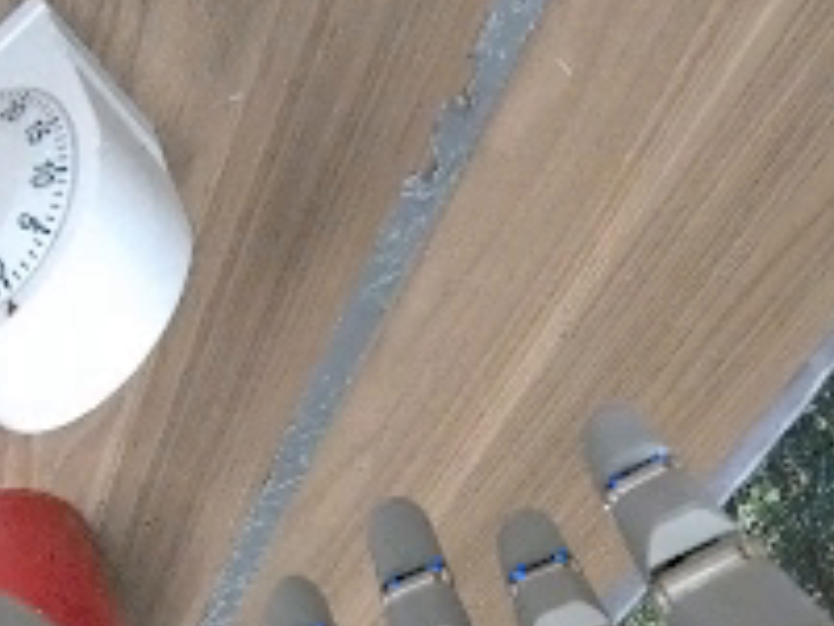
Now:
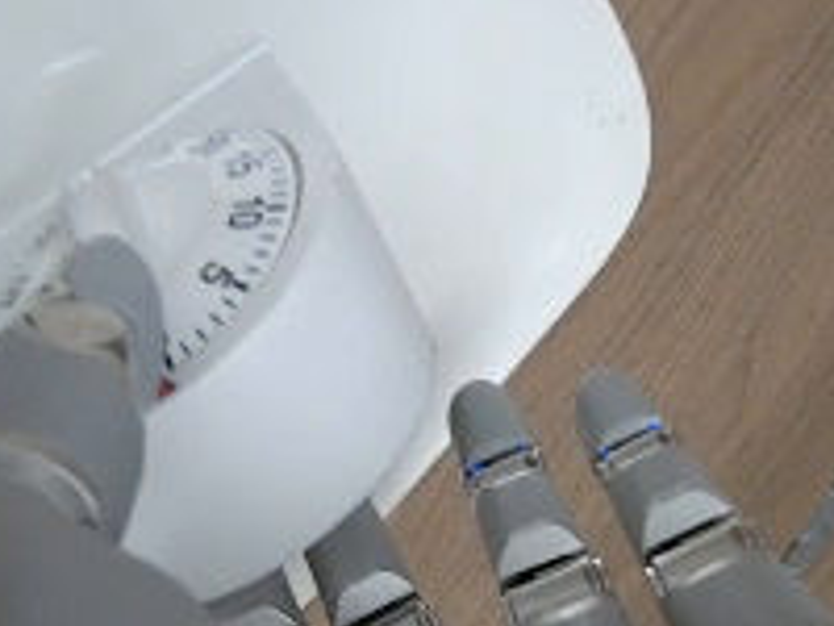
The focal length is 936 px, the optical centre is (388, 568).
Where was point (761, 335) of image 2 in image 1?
out of view
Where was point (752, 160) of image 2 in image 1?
out of view
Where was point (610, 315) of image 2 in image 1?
out of view
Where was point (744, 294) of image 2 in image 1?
out of view
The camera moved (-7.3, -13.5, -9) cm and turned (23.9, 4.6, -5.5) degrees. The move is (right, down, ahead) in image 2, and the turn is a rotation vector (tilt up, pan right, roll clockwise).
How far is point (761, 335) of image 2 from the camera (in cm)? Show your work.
Same point in image 1: out of view, so can't triangulate
Depth by eye ≈ 34.4 cm
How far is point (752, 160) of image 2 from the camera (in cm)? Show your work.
Same point in image 1: out of view, so can't triangulate
Depth by eye ≈ 30.9 cm
